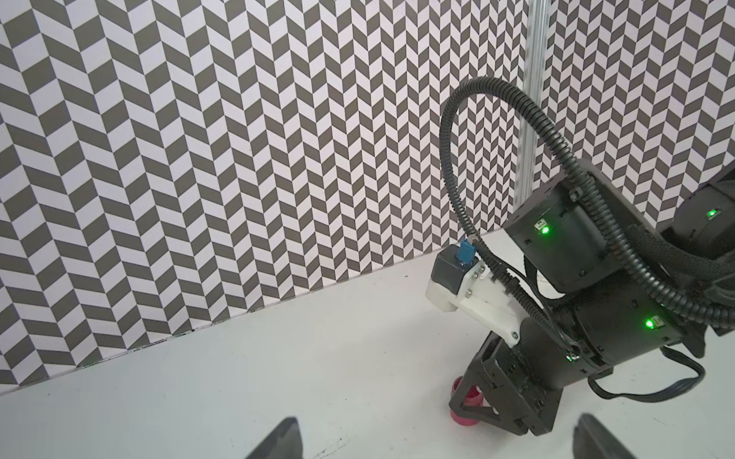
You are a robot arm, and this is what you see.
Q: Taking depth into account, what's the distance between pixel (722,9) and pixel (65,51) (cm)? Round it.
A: 84 cm
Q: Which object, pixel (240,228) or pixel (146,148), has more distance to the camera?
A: pixel (240,228)
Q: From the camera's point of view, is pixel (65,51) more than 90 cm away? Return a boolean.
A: false
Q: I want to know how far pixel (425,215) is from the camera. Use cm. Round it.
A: 68 cm
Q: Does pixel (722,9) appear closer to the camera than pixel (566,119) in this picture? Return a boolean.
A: true
